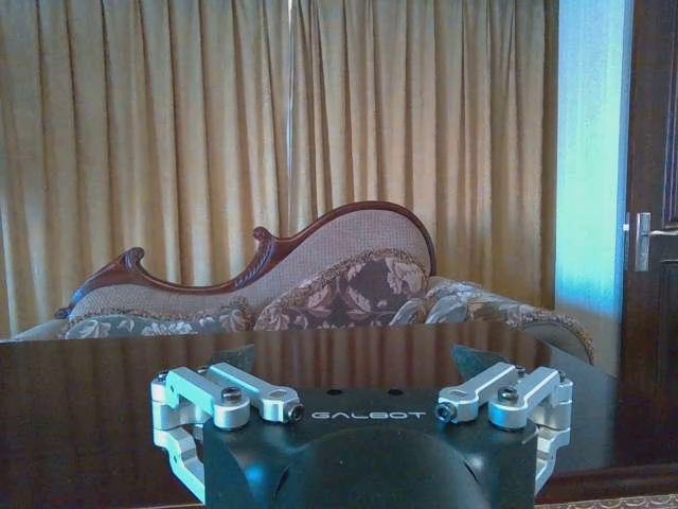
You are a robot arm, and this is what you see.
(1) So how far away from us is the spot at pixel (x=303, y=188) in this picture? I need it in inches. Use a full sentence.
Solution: In this image, the depth of the spot at pixel (x=303, y=188) is roughly 94 in.
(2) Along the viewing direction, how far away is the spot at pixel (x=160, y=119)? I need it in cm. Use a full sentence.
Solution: Seen from the camera, the spot at pixel (x=160, y=119) lies at a depth of 229 cm.
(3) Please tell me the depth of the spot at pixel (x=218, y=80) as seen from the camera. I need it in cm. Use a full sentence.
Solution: From the viewpoint of this photo, the spot at pixel (x=218, y=80) is 231 cm away.
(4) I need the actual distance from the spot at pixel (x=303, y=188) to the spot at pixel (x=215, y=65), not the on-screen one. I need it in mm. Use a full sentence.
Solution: The spot at pixel (x=303, y=188) and the spot at pixel (x=215, y=65) sit about 836 mm from each other.
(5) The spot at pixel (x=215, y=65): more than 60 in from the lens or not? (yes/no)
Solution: Yes
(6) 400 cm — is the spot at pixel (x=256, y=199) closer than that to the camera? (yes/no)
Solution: Yes
